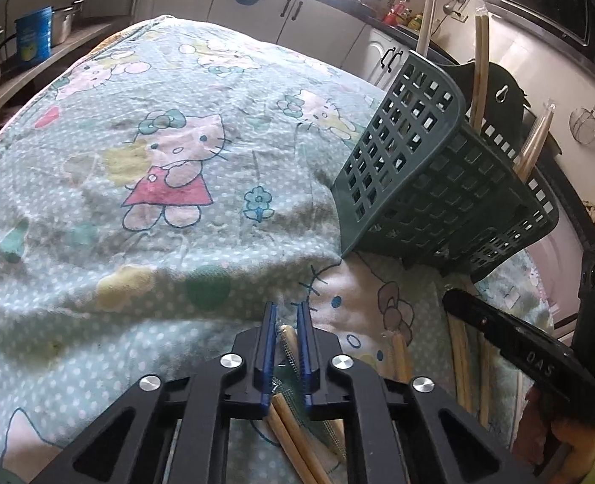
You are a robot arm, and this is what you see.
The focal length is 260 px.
how about point (149, 218), is it farther than 7.4 cm from the camera
A: No B: Yes

B

Can you tell if point (266, 157) is more than 39 cm away from the camera?
A: Yes B: No

B

What's the camera's distance to point (479, 146)?
A: 4.7 cm B: 10.0 cm

B

